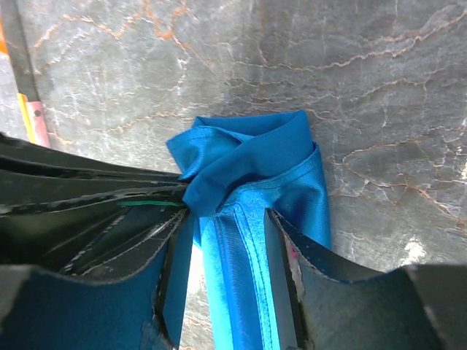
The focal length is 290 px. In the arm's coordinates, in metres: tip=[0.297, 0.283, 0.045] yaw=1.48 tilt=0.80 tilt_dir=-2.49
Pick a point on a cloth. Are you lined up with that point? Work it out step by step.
Cloth: pixel (246, 165)
Going straight down, the gripper lands at: (238, 209)
Offset right in the image ≈ 0.008 m
Offset up in the image ≈ 0.027 m
Image right, in the arm's axes = (cos(yaw), sin(yaw)) = (cos(1.48), sin(1.48)) = (0.091, 0.996)
Image up, in the arm's axes = (-sin(yaw), cos(yaw)) = (-0.996, 0.091)
Move = offset right × image right + offset up × image up = 0.008 × (0.091, 0.996) + 0.027 × (-0.996, 0.091) = (-0.026, 0.010) m
Goal = tip + move = (0.297, 0.283) + (-0.026, 0.010) = (0.271, 0.293) m
Distance to move = √((-0.026)² + 0.010²) = 0.028 m
Lined up (within 0.02 m)? 0.028 ≥ 0.02, so no
